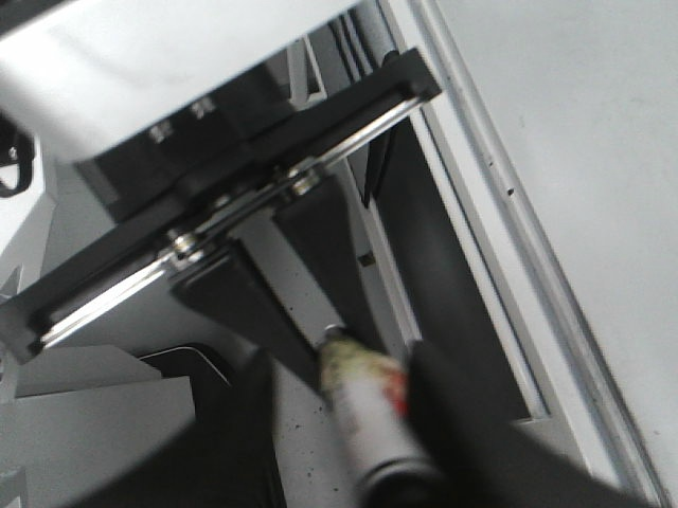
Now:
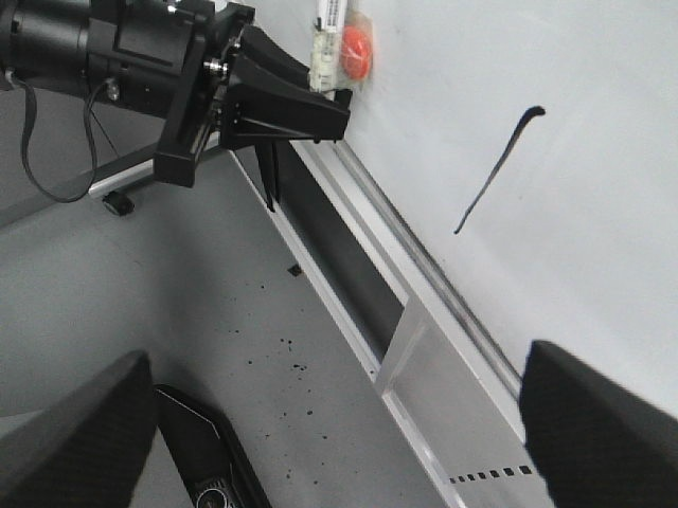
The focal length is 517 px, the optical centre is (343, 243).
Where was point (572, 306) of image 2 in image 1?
out of view
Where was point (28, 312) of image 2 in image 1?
[92, 234]
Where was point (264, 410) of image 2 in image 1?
[300, 398]
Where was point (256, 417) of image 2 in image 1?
[291, 403]
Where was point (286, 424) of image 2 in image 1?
[319, 420]
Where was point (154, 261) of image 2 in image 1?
hidden
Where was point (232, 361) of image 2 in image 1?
hidden
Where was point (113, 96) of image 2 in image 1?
moved
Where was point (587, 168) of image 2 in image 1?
out of view
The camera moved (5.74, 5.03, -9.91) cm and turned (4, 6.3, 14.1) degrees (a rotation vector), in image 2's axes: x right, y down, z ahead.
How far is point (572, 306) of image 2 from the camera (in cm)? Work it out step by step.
Same point in image 1: out of view, so can't triangulate
Depth by eye ≈ 22.6 cm
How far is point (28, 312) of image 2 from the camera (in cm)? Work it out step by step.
Same point in image 1: (92, 234)
Lens distortion: small
With the camera's turn undone = (92, 234) rotated by (-4, -6.3, -14.1) degrees = (27, 343)
Shift in y = 343 - 312 = 31 px
Pixels from centre = 343 - 243 = 100 px
Depth = (focal length * move down - pixels from centre * move ahead) / shift = (517 * 5.03 - 100 * (-9.91)) / 31 = (2600.51 - (-991)) / 31 = 3591.51 / 31 = 115.9 cm
